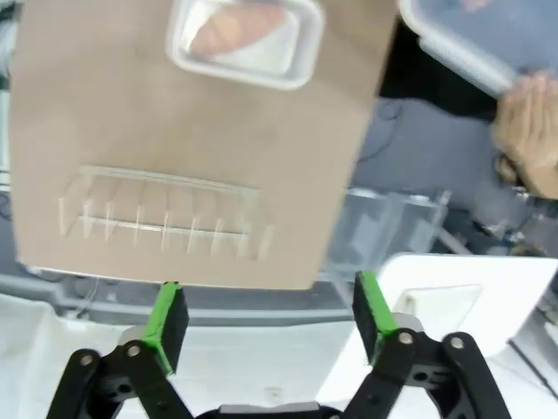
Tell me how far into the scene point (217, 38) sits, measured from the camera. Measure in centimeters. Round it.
About 38 centimeters from the camera.
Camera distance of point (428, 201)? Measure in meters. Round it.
The camera is 1.73 meters from point (428, 201).
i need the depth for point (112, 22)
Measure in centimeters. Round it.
About 36 centimeters from the camera.
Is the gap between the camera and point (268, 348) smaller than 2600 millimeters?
Yes
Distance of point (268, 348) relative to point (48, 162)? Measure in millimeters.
roughly 1609 millimeters
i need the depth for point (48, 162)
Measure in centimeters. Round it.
41 centimeters, roughly.
